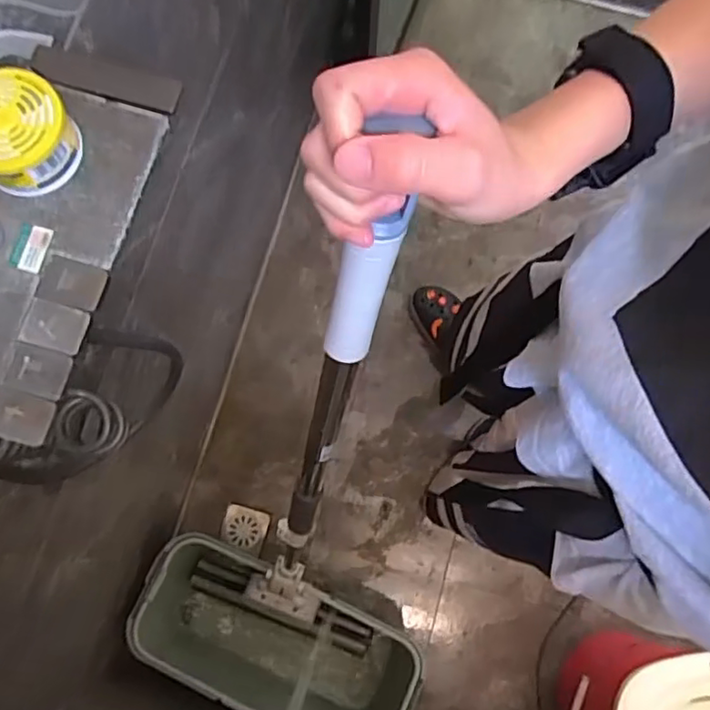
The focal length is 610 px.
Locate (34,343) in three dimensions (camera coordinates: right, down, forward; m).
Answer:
(-0.202, -0.007, 0.382)

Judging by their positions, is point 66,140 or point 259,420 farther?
point 259,420

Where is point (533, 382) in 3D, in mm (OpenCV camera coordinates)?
(129, 21, 438)

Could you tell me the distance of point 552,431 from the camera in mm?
413

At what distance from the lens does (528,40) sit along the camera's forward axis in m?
1.670

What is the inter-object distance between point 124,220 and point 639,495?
0.357 metres

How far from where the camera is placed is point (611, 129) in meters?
0.299

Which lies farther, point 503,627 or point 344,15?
point 503,627

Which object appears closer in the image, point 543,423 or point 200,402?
point 543,423

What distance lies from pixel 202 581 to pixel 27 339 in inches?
40.46

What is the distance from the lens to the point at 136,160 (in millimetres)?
414

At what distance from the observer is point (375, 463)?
1.382m

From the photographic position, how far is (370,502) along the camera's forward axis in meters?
1.353

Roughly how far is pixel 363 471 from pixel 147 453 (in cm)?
52.3

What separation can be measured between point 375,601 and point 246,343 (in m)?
0.674

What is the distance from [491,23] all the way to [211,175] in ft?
3.615

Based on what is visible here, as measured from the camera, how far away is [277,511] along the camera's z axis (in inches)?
54.79

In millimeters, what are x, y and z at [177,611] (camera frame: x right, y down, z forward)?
(-376, 542, 1261)

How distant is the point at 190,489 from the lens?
1328 mm

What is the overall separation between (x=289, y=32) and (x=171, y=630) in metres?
1.182

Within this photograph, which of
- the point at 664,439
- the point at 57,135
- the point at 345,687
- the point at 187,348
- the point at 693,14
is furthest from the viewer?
the point at 345,687

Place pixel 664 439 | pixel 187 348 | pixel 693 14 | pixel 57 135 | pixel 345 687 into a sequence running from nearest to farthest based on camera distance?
pixel 664 439 < pixel 693 14 < pixel 57 135 < pixel 187 348 < pixel 345 687

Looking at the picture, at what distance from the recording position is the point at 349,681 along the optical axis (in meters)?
1.267
